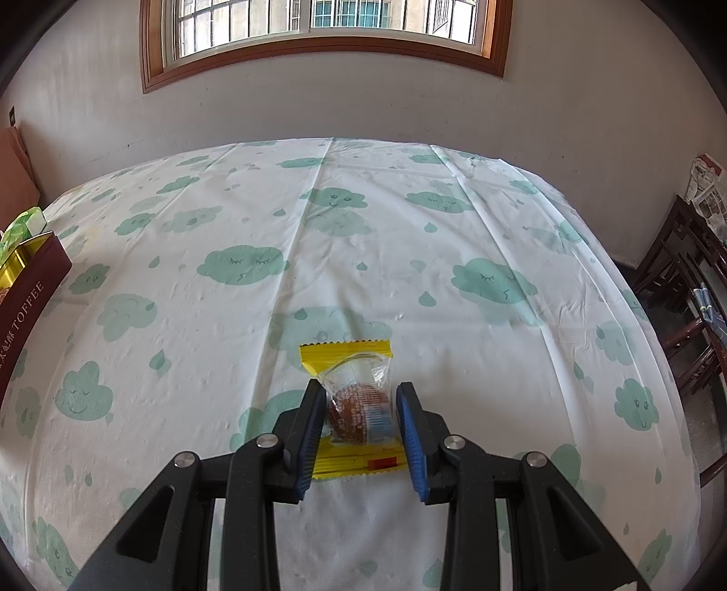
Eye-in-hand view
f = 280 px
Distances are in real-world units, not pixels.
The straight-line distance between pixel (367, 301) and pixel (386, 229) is 84 mm.
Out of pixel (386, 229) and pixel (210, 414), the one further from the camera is pixel (386, 229).
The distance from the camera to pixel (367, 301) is 170 mm.
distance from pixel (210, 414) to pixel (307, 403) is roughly 63 mm
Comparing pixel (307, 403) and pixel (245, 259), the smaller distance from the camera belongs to pixel (307, 403).
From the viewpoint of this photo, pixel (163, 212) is 246 mm away.
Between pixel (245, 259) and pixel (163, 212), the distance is 166 mm.
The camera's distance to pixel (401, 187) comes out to 281 mm.
